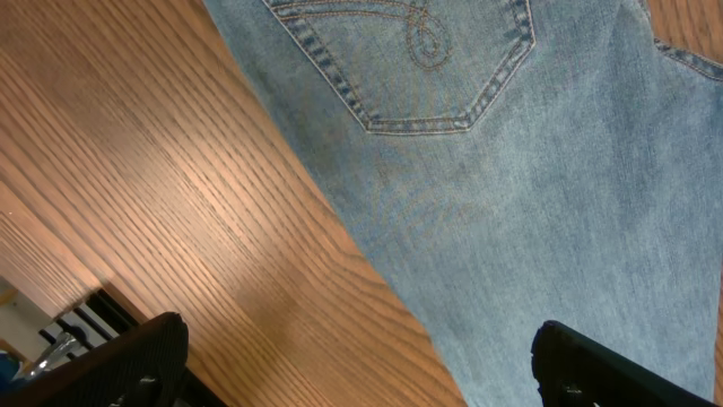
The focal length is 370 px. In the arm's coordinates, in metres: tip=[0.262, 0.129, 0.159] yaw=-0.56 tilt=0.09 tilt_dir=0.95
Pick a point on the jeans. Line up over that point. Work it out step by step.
Jeans: at (501, 126)
Where the gripper would land: (360, 165)
Gap right in the image: about 0.092 m
Gap up in the image: about 0.028 m
Image right, in the arm's axes = (cos(yaw), sin(yaw)) = (cos(-0.56), sin(-0.56)) = (0.847, -0.531)
Image up, in the arm's axes = (-sin(yaw), cos(yaw)) = (0.531, 0.847)
Move = gap right * image right + gap up * image up = 0.092 * (0.847, -0.531) + 0.028 * (0.531, 0.847) = (0.093, -0.025) m
Target = tip + move = (0.262, 0.129) + (0.093, -0.025) = (0.355, 0.104) m
Distance to move = sqrt(0.093^2 + (-0.025)^2) = 0.096 m
Already lined up (within 0.02 m)? 0.096 >= 0.02, so no
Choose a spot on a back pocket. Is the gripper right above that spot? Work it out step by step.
Back pocket: at (418, 58)
Where the gripper would land: (360, 165)
Gap right in the image: about 0.035 m
Gap up in the image: about 0.069 m
Image right, in the arm's axes = (cos(yaw), sin(yaw)) = (cos(-0.56), sin(-0.56)) = (0.847, -0.531)
Image up, in the arm's axes = (-sin(yaw), cos(yaw)) = (0.531, 0.847)
Move = gap right * image right + gap up * image up = 0.035 * (0.847, -0.531) + 0.069 * (0.531, 0.847) = (0.066, 0.040) m
Target = tip + move = (0.262, 0.129) + (0.066, 0.040) = (0.328, 0.169) m
Distance to move = sqrt(0.066^2 + 0.040^2) = 0.077 m
Lined up (within 0.02 m)? 0.077 >= 0.02, so no
